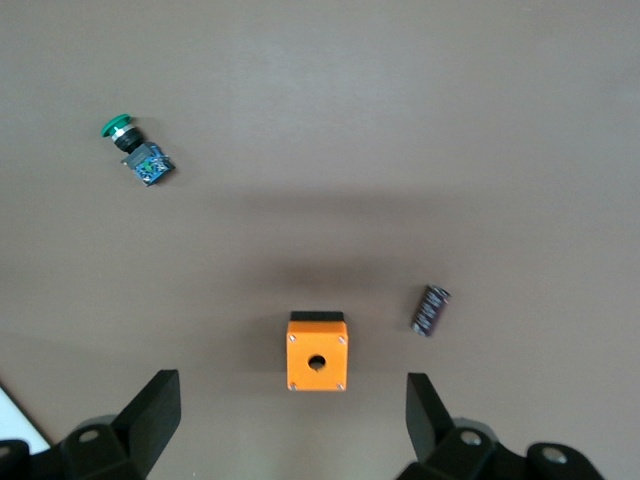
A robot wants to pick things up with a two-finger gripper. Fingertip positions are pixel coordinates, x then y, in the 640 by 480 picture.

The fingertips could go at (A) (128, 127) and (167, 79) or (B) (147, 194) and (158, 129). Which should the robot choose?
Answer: B

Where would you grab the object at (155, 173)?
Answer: [[120, 175], [167, 127]]

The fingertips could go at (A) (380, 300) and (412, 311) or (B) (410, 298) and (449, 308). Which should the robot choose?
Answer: B

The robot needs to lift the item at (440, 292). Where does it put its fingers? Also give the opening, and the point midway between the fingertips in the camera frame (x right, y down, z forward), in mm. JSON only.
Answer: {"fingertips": [[412, 334], [445, 281]], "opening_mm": 86, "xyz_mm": [140, 89, 512]}

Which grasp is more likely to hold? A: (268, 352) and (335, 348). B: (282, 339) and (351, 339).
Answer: B

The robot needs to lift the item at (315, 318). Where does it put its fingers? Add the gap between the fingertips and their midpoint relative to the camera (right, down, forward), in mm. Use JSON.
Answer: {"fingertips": [[282, 349], [352, 349]], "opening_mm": 90, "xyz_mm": [-7, 139, 499]}

